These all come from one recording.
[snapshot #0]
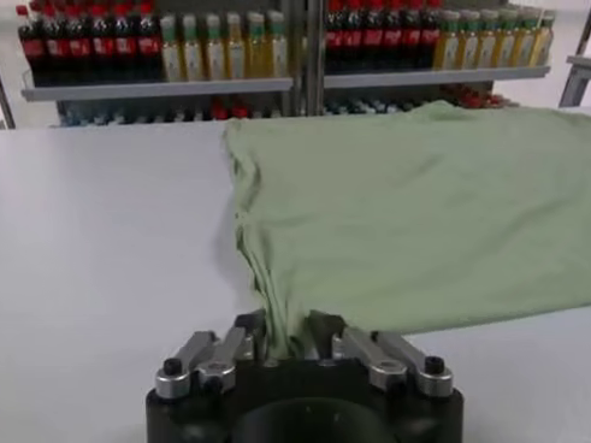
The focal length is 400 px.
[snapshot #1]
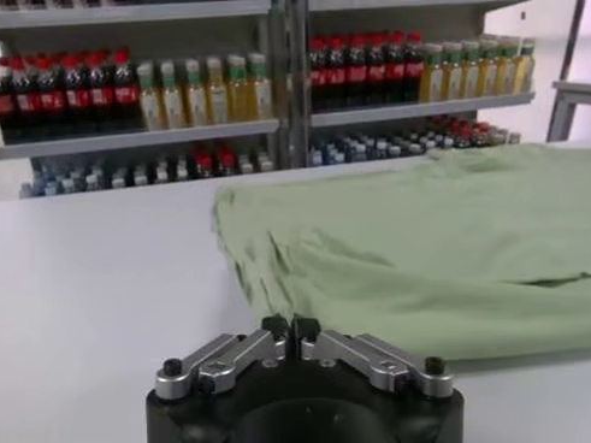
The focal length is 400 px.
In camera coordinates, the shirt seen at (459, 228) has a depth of 380 mm.
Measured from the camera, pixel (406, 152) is 1543 mm away.
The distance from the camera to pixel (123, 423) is 193 mm.
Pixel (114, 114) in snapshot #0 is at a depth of 1454 mm.
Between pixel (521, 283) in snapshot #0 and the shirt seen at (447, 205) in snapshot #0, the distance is 118 mm.
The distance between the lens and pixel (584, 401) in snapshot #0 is 202 mm.
